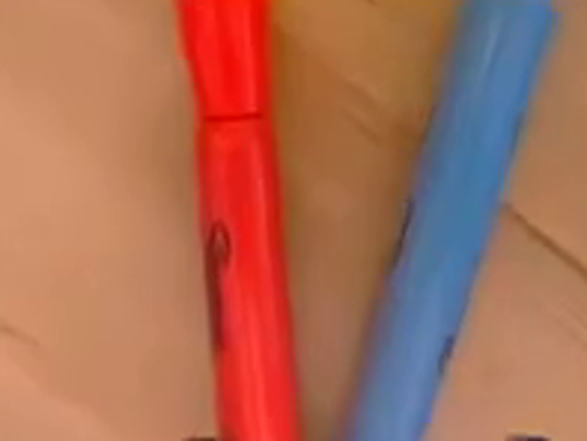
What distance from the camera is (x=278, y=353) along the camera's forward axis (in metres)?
0.196

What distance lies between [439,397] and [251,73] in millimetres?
81

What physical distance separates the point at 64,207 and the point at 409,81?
0.077 m

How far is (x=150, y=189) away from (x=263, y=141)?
0.030 metres

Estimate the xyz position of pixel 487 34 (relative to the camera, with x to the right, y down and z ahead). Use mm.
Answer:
(35, -34, 182)

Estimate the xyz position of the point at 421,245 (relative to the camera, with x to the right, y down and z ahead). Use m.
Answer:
(0.025, 0.005, 0.190)

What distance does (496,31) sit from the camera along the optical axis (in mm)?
182

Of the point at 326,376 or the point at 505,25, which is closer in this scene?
the point at 505,25

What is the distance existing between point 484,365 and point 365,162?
5.1cm

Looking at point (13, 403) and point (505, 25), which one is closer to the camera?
point (505, 25)

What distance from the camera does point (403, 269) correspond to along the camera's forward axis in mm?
193

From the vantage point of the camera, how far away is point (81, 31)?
0.656 feet

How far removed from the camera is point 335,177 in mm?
202

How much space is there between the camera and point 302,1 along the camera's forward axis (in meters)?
0.196

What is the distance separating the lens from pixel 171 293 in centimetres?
20.9

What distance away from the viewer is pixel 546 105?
197 millimetres

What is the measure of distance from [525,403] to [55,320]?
105mm

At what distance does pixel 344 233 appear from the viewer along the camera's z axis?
0.204 m

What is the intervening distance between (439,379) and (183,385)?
0.187ft

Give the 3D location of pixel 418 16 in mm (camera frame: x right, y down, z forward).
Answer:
(25, -40, 196)
